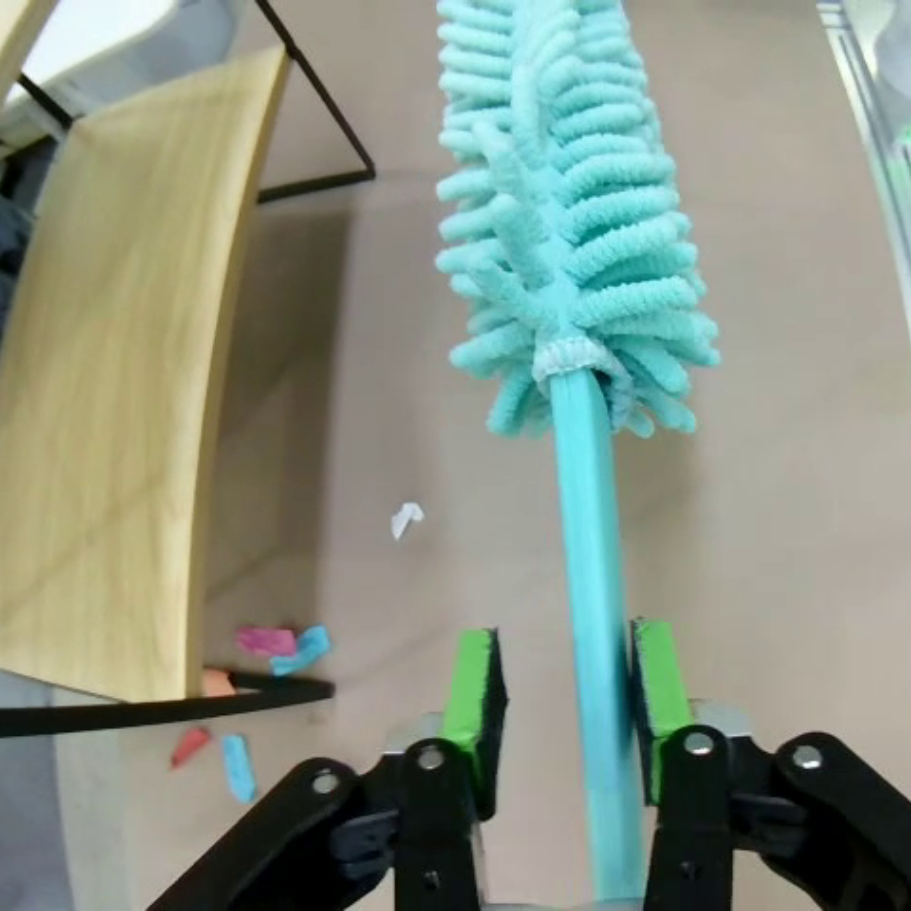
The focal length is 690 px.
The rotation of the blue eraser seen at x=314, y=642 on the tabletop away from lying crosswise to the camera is 35°.
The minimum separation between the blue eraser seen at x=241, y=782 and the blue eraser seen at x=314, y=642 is 5.8 cm.
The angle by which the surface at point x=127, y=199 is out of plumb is 90°.
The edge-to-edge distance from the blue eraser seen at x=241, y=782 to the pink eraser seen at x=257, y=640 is 6.2 cm.
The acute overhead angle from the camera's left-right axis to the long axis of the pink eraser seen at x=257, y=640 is 2°.
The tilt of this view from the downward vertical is 21°.
